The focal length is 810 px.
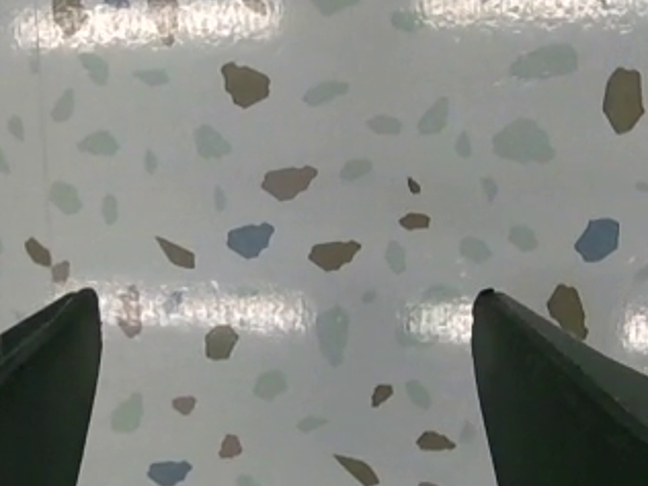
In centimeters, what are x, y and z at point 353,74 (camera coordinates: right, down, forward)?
(1.0, -5.8, 27.9)

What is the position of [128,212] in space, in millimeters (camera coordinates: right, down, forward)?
(-76, -12, 309)

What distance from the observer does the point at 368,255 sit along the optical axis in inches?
11.35

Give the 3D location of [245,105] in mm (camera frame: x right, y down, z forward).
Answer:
(-29, -50, 291)

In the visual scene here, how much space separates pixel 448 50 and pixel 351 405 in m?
0.131

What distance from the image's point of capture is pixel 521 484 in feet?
0.398

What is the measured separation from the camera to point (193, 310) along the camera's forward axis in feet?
1.014

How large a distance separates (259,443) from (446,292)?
0.094 meters

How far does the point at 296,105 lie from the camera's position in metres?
0.286

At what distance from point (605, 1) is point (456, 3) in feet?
0.154

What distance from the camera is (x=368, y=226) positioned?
28.7 centimetres

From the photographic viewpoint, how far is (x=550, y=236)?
0.890ft

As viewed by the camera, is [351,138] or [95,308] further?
[351,138]

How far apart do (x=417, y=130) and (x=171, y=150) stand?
9.3 centimetres

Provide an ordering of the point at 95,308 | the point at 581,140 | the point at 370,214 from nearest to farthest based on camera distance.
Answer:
the point at 95,308 < the point at 581,140 < the point at 370,214

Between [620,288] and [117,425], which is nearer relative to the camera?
[620,288]

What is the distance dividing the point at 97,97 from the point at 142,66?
0.074ft

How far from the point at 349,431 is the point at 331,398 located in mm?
14

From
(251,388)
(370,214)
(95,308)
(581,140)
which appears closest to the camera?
(95,308)

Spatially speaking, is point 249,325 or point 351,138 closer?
point 351,138

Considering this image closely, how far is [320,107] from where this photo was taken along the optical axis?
0.284 meters

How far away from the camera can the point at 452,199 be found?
277 mm

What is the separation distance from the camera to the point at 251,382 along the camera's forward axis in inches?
12.12
